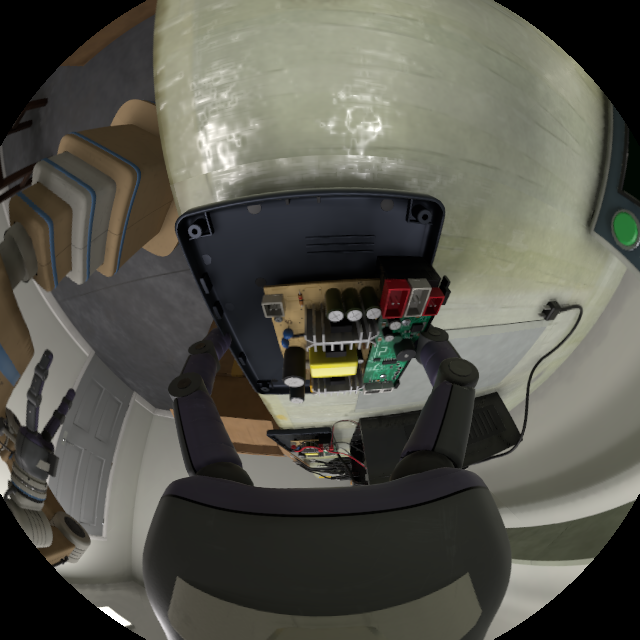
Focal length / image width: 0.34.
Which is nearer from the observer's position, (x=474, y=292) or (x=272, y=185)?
(x=272, y=185)

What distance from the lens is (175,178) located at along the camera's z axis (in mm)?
88

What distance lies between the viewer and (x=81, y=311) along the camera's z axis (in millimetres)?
1054

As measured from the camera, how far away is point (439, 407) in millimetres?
63

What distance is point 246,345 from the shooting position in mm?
150

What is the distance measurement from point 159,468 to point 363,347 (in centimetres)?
315.9

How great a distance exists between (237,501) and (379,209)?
0.359 ft

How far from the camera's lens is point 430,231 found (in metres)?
0.09

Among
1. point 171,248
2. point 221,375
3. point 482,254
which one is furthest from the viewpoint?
point 221,375

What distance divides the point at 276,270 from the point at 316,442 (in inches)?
14.41

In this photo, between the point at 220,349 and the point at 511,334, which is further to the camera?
the point at 511,334

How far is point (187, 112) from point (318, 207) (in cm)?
9.5

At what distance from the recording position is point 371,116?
2.89 inches

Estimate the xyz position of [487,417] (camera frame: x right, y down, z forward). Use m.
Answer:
(0.304, 0.177, 0.288)

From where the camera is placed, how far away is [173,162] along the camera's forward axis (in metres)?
0.08

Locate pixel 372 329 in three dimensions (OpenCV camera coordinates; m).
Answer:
(0.025, 0.004, 0.101)

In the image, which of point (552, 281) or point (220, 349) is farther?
point (552, 281)

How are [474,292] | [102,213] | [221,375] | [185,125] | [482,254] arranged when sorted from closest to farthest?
1. [185,125]
2. [482,254]
3. [474,292]
4. [102,213]
5. [221,375]

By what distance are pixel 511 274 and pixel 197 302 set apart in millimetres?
1280

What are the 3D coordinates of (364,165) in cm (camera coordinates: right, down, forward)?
(2.3, -8.1, 9.3)

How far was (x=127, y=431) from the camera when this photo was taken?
1.69 meters

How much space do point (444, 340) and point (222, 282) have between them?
0.402ft

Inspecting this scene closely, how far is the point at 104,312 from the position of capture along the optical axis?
1.09m
